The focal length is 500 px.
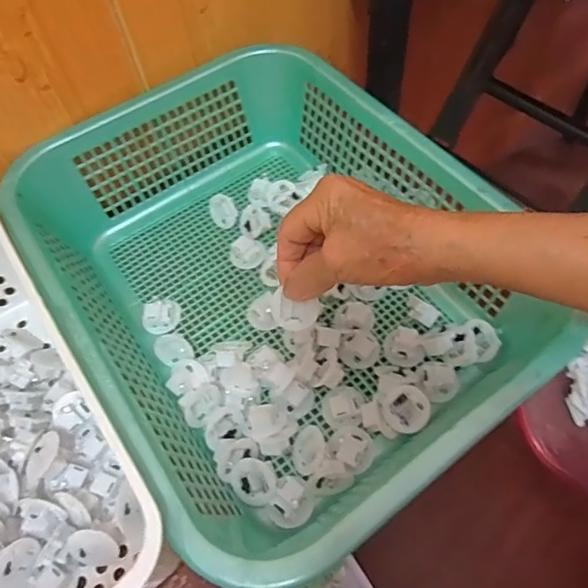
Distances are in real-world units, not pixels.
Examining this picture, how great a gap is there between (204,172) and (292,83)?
0.417ft

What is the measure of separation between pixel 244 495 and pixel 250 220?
24.1 cm

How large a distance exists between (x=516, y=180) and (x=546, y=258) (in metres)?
0.858

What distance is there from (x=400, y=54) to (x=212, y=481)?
0.454 m

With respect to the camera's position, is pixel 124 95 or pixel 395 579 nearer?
pixel 395 579

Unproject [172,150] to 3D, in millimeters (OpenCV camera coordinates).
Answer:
(-118, -140, 482)

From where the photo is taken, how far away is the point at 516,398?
0.281m

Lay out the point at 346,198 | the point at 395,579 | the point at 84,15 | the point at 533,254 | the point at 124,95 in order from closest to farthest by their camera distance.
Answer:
the point at 533,254, the point at 346,198, the point at 395,579, the point at 84,15, the point at 124,95

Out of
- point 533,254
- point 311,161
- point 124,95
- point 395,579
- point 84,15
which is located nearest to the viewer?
point 533,254

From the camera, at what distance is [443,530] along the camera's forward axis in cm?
34.2

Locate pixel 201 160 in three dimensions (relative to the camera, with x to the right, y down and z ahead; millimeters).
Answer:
(-94, -135, 504)

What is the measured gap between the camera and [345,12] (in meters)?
0.561

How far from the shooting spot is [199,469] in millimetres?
324

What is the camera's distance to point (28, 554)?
33.6 centimetres

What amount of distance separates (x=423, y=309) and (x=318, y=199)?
0.499ft

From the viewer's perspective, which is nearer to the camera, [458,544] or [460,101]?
[458,544]

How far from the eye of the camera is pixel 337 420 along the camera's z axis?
0.372 metres

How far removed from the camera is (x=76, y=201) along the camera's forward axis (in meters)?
0.449

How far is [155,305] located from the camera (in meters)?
0.427

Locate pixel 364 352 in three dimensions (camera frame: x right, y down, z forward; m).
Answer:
(0.056, 0.046, 0.395)

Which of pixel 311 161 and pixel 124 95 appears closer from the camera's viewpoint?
pixel 124 95

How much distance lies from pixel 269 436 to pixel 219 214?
8.66 inches

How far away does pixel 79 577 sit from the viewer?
1.113 feet
